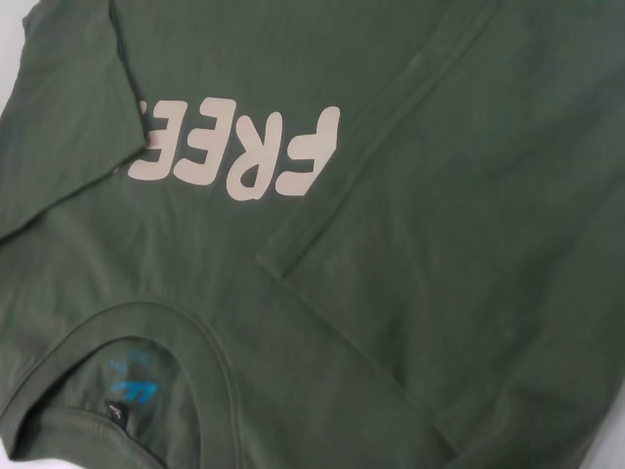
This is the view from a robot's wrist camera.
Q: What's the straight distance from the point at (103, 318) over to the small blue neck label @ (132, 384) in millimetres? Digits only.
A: 51
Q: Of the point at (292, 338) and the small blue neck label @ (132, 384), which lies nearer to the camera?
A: point at (292, 338)
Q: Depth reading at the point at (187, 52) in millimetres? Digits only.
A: 387
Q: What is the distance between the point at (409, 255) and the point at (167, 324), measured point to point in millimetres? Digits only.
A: 143
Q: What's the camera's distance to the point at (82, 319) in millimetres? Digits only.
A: 360
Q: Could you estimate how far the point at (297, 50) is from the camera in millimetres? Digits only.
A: 335
